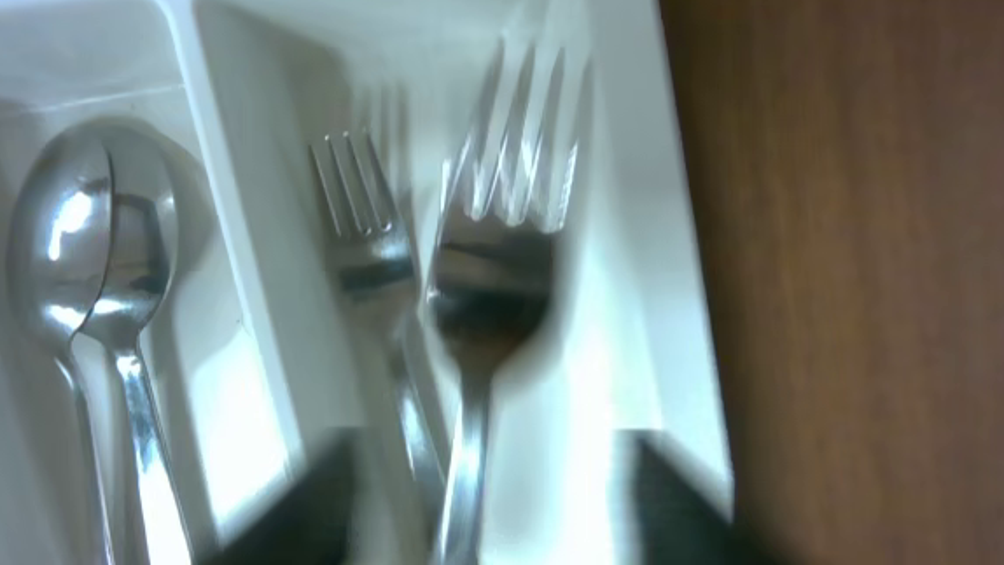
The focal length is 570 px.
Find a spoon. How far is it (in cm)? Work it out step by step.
Location: (146, 221)
Edge pixels: (124, 122), (138, 500)
Apparent size = √((138 - 124)² + (500 - 122)²) = 378 px
Actual size ≈ 12.2 cm
Depth = focal length · actual size / apparent size = 570 · 12.2 / 378 = 18.4 cm
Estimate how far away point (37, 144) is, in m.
0.173
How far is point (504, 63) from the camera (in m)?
0.193
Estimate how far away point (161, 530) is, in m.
0.187
